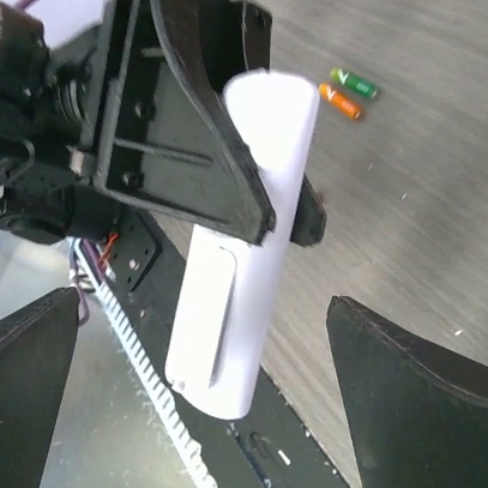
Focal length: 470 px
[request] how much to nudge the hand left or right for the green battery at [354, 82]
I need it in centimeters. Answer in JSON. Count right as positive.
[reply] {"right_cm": 10.7}
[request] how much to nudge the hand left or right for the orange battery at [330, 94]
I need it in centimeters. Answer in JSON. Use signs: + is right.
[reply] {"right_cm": 9.3}
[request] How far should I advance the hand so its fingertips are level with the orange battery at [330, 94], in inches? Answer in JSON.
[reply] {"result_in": 9.2}
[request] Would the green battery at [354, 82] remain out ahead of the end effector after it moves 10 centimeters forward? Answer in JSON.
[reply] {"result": true}
